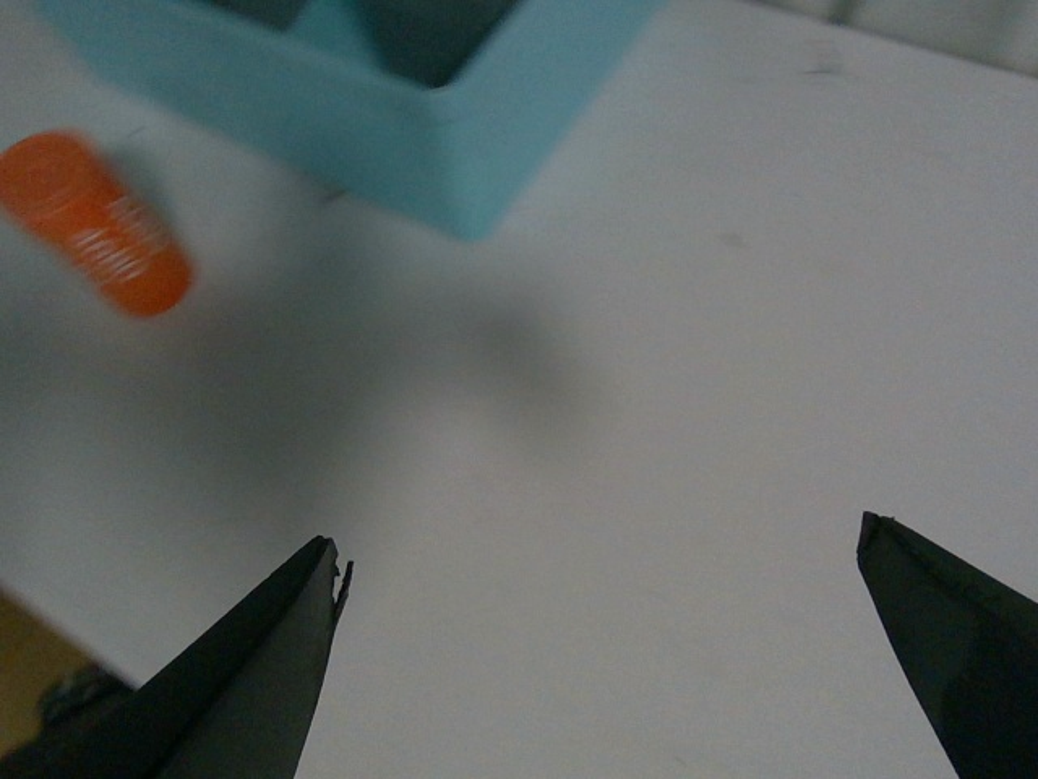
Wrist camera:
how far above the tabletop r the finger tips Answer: 0.188 m.
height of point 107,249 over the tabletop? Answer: 0.047 m.
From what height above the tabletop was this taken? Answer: 0.289 m.
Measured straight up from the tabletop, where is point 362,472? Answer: 0.000 m.
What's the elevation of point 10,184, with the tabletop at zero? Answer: 0.082 m.
